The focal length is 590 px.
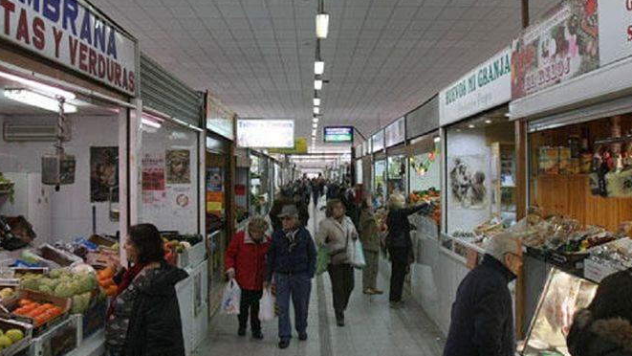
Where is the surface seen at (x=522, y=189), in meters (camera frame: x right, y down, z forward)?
(1.54, 0.08, 4.37)

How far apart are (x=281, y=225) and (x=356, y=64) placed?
23.2ft

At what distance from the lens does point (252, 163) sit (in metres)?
14.4

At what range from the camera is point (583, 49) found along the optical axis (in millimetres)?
3224

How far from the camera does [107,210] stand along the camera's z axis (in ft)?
28.4

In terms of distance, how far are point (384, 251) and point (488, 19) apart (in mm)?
5195

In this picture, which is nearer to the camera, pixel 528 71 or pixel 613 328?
pixel 613 328

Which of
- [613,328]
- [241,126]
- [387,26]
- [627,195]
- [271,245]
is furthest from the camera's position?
[241,126]

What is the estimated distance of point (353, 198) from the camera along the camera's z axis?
14853 millimetres

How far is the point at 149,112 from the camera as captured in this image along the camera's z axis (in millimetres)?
5076

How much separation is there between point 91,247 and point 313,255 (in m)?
2.33

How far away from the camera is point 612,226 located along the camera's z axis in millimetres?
4408

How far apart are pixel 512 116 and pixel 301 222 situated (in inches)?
147

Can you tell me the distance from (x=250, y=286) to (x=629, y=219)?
155 inches

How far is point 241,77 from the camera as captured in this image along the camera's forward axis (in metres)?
15.1

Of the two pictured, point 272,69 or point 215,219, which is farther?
point 272,69

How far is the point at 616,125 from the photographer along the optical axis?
361 centimetres

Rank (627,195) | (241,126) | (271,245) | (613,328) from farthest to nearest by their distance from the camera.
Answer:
(241,126) → (271,245) → (627,195) → (613,328)

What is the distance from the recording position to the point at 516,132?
4.39m

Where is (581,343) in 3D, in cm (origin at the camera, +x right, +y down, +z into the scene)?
(104, 65, 231)

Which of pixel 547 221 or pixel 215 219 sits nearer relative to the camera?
pixel 547 221

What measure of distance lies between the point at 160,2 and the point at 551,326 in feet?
24.1

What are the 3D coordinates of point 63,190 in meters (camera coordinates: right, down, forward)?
(-3.63, 0.18, 8.60)
